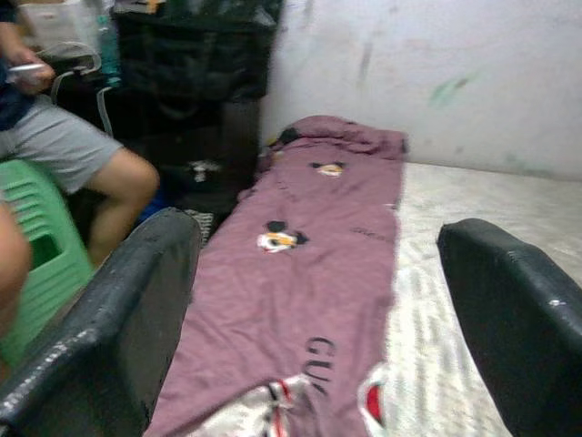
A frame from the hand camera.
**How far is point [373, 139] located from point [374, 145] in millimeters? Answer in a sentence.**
It's about 22 mm.

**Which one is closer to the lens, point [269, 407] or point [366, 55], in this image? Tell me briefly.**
Point [269, 407].

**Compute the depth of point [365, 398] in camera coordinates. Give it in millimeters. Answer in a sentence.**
It's 489 mm away.

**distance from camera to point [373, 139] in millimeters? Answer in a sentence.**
That's 1350 mm.

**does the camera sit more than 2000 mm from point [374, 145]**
No

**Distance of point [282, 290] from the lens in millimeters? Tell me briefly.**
Estimated at 689 mm.

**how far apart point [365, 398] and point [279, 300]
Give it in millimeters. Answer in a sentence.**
That's roughly 230 mm.

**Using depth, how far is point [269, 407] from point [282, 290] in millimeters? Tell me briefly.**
Around 264 mm.

